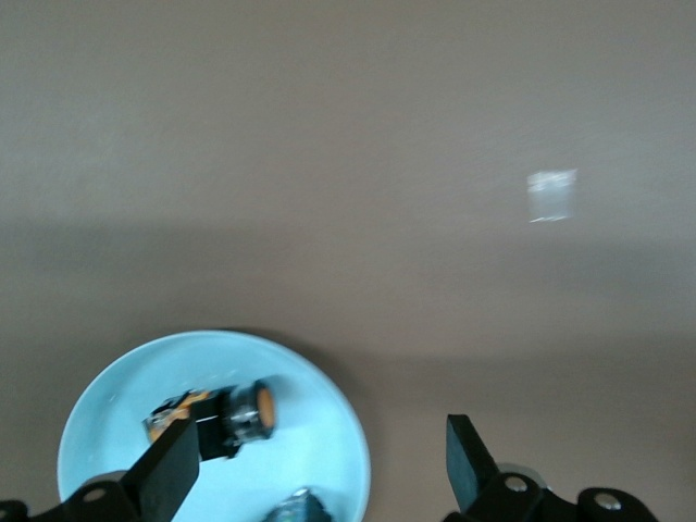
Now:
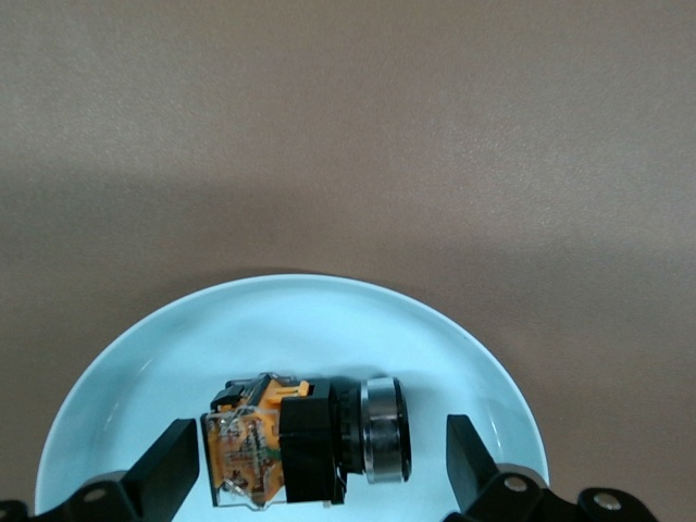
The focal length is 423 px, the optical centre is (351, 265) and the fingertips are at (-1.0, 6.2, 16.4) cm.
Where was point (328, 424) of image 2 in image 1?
[214, 413]
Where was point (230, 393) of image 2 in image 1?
[163, 403]
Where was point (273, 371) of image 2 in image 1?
[192, 388]
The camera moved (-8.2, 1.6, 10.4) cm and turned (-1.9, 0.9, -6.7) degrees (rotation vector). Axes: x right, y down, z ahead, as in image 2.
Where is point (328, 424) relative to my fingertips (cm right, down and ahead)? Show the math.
Same point in image 1: (214, 413)
Lens distortion: small
Without the rotation = (214, 413) rotated by (1.9, -0.9, 6.7) degrees = (193, 381)
Disparity in x = 193 - 328 = -135 px
Pixels from centre = 193 - 351 = -158 px
Depth = (focal length * move right - pixels from centre * move ahead) / disparity = (423 * (-8.2) - (-158) * 10.4) / (-135) = (-3468.6 - (-1643.2)) / (-135) = -1825.4 / (-135) = 13.5 cm
Right of the camera = (x - centre x) * depth / focal length = (328 - 351) * 13.5 / 423 = -0.7 cm
Down from the camera = (y - centre y) * depth / focal length = (424 - 265) * 13.5 / 423 = 5.1 cm
Offset = (right, down, depth) - fingertips = (-0.7, 5.1, 13.5) - (-1.0, 6.2, 16.4) = (0.3, -1.1, -2.9) cm
Between the fingers? maybe
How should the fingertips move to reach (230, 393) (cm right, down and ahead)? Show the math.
Same point in image 1: (163, 403)
Lens distortion: small
Without the rotation = (163, 403) rotated by (1.9, -0.9, 6.7) degrees = (143, 366)
Disparity in x = 143 - 230 = -87 px
Pixels from centre = 143 - 351 = -208 px
Depth = (focal length * move right - pixels from centre * move ahead) / disparity = (423 * (-8.2) - (-208) * 10.4) / (-87) = (-3468.6 - (-2163.2)) / (-87) = -1305.4 / (-87) = 15.0 cm
Right of the camera = (x - centre x) * depth / focal length = (230 - 351) * 15.0 / 423 = -4.3 cm
Down from the camera = (y - centre y) * depth / focal length = (393 - 265) * 15.0 / 423 = 4.5 cm
Offset = (right, down, depth) - fingertips = (-4.3, 4.5, 15.0) - (-1.0, 6.2, 16.4) = (-3.3, -1.7, -1.4) cm
Between the fingers? no
